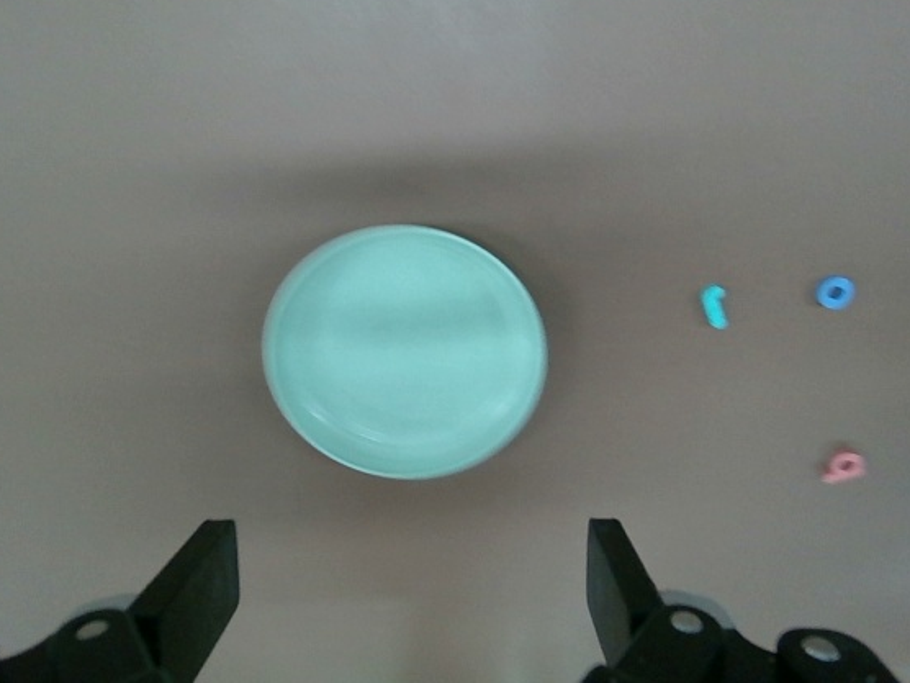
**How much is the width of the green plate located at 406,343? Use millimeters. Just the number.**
202

